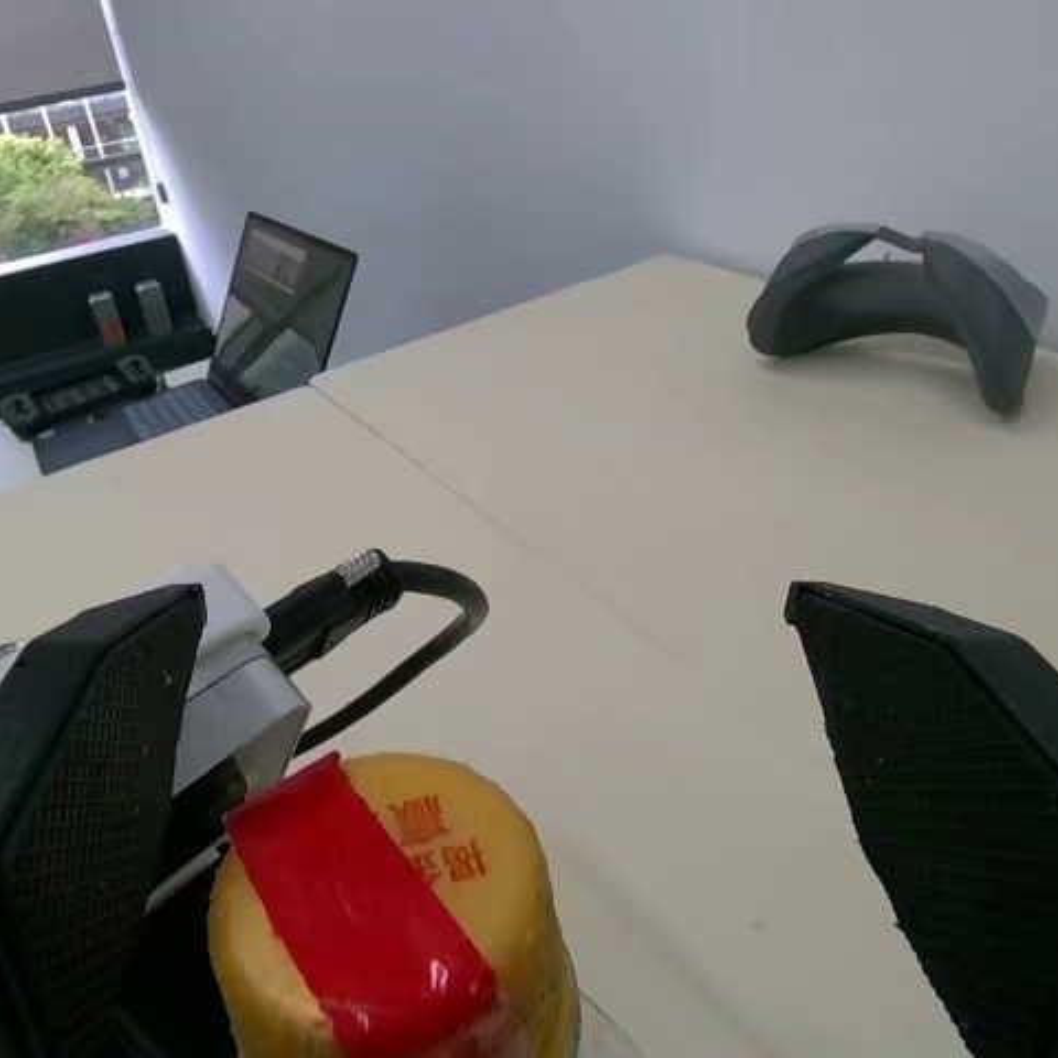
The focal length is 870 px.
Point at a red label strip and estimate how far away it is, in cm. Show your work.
Pixel: (400, 979)
Opposite edges: (289, 953), (421, 877)
Span in pixels = √((421 - 289)² + (953 - 877)²) = 152 px
Real span ≈ 1.7 cm
Distance from the camera = focal length · real span / span in pixels = 870 · 1.7 / 152 = 9.7 cm
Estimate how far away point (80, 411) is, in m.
1.092
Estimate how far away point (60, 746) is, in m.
0.065
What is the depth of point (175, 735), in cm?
9.1
